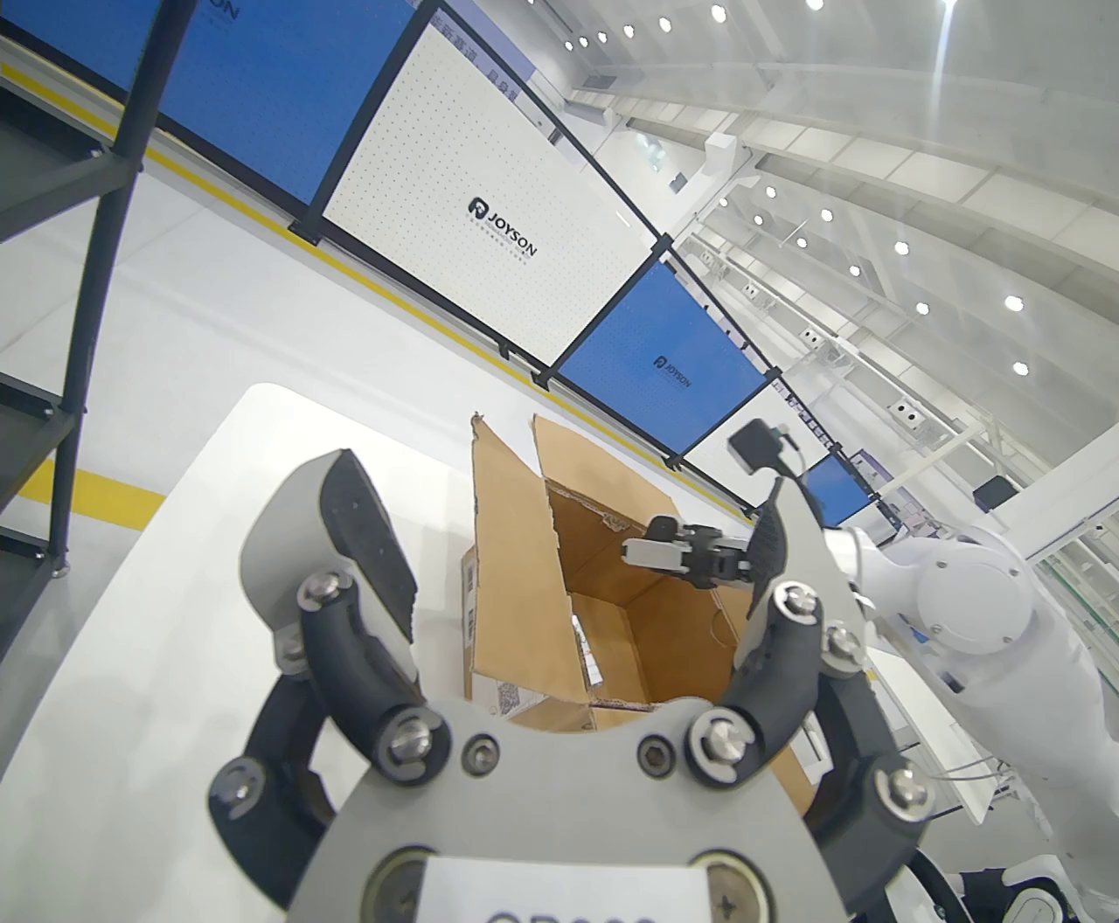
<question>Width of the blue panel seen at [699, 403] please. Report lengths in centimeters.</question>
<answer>91.4</answer>
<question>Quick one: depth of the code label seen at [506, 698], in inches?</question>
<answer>14.8</answer>
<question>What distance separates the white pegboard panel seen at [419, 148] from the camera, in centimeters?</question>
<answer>184.5</answer>
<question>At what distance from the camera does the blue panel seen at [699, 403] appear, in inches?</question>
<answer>123.8</answer>
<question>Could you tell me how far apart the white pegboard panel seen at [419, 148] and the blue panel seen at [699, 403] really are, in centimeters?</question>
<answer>234.5</answer>
